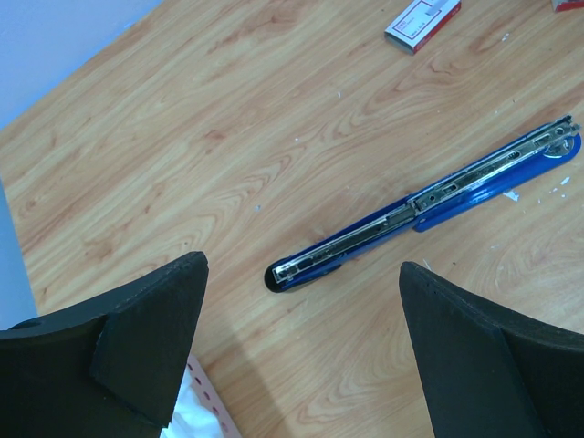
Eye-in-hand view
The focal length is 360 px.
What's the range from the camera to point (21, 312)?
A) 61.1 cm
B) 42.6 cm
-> B
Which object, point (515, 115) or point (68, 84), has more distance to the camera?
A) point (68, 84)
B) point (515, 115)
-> A
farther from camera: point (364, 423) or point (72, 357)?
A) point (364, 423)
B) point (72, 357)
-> A
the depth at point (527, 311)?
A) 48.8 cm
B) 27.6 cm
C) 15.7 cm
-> B
